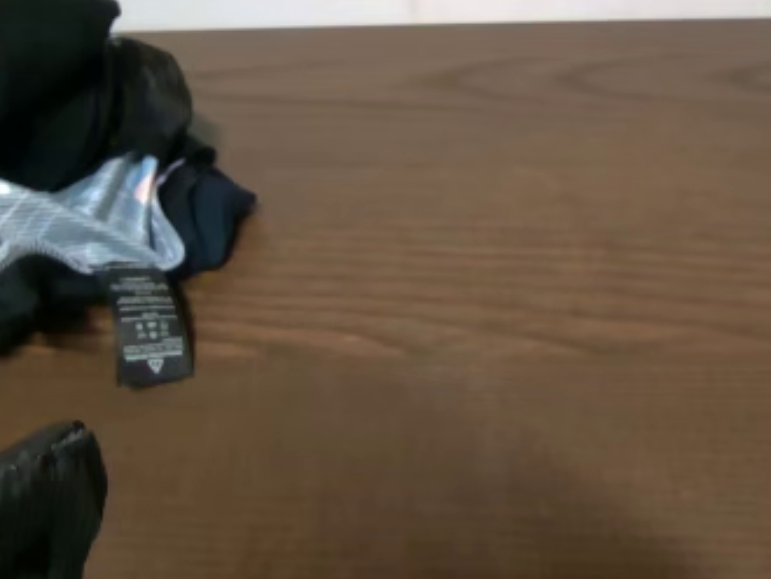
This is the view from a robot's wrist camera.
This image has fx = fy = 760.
Question: Quick check: the label at column 148, row 328 wider than 47 mm? Yes or no?
Answer: No

Question: Determine the length of the label at column 148, row 328.
Answer: The actual length of the label at column 148, row 328 is close to 49 mm.

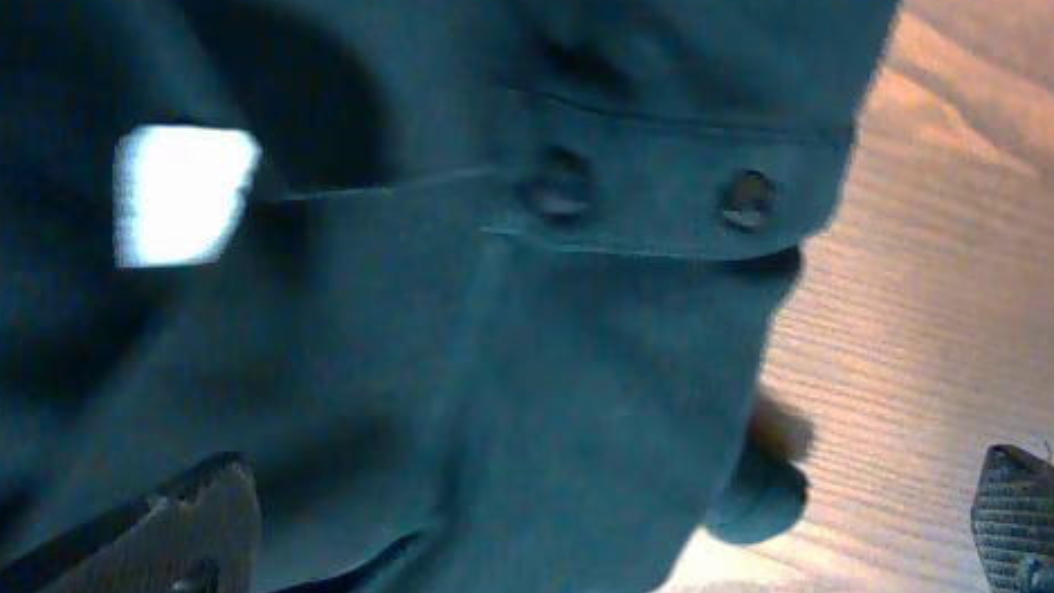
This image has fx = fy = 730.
Question: Quick check: the white tag at column 185, row 196 wider than 50 mm? Yes or no?
Answer: No

